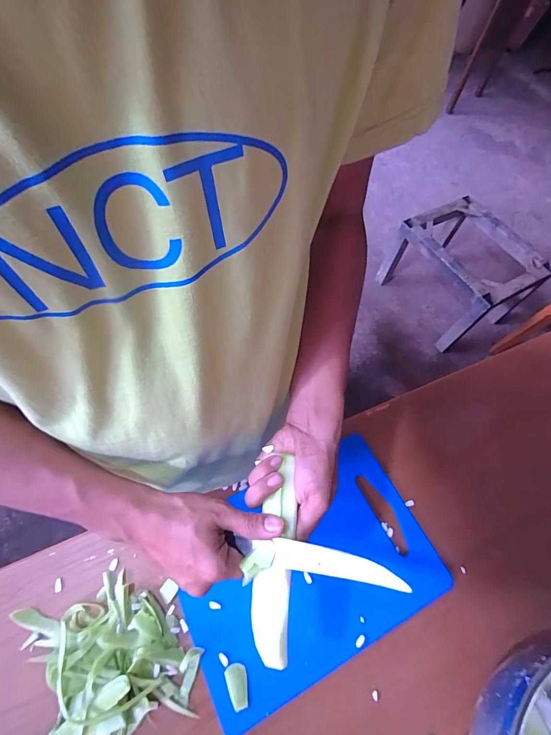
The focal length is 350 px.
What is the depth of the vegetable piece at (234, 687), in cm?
41.7
